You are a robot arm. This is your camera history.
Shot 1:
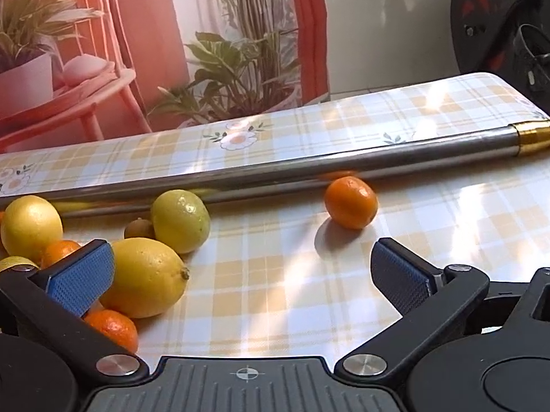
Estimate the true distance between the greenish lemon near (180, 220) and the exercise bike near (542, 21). 95.5 cm.
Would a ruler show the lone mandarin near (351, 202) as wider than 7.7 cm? Nope.
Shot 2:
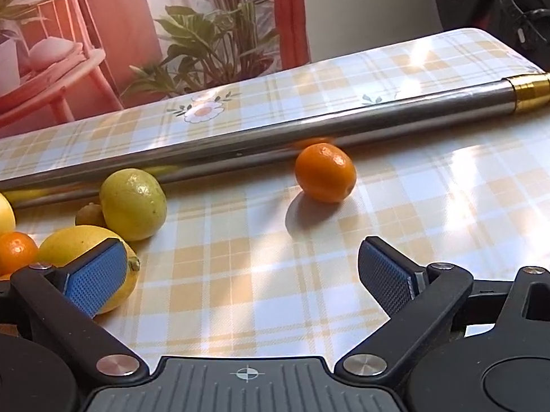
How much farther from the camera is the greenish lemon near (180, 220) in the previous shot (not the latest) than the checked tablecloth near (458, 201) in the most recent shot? 5.2 cm.
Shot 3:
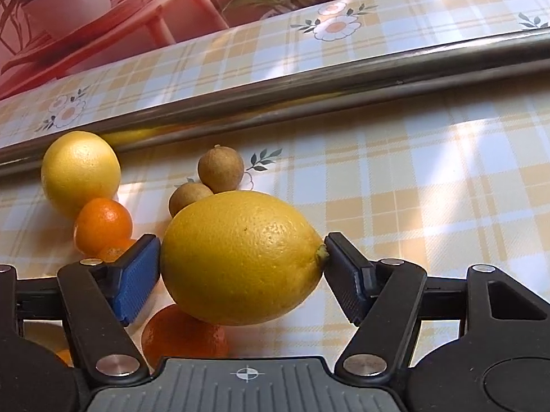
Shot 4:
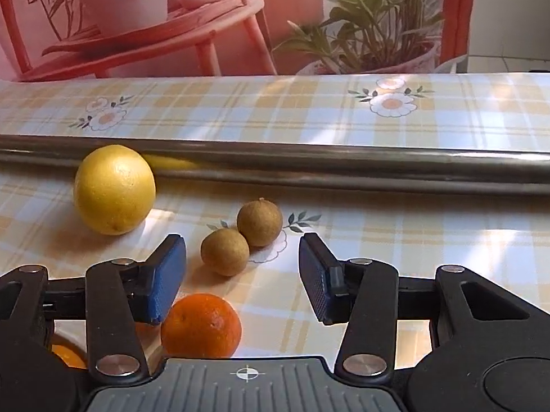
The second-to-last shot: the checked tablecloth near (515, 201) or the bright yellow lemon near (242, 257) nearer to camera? The bright yellow lemon.
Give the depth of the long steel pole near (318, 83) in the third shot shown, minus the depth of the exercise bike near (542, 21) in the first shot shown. -52.7 cm.
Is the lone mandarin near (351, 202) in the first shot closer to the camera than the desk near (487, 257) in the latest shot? Nope.
